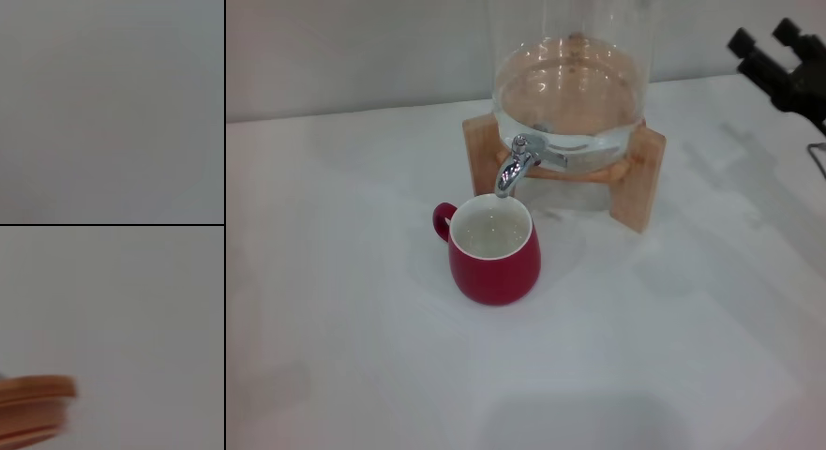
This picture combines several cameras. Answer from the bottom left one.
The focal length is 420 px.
what is distance between the surface at (124, 265) and the surface at (47, 308)
I need it in centimetres. Leave out the unit.
8.1
Report the depth value at the surface at (124, 265). I need it in centimetres. Leave out the unit.
35.7
How far away does the surface at (92, 412) sit from the point where this was shot? I need it in centimetres. Leave out the unit.
36.9
Depth of the surface at (17, 252) from the viewer? I need it in centimetres. Leave out the unit.
38.7
So how far away from us is the surface at (108, 419) in this picture? I need it in centimetres. Leave out the unit.
36.7
Give me the range from the camera to the surface at (8, 265). I need it in centimetres. Leave out the unit.
39.0
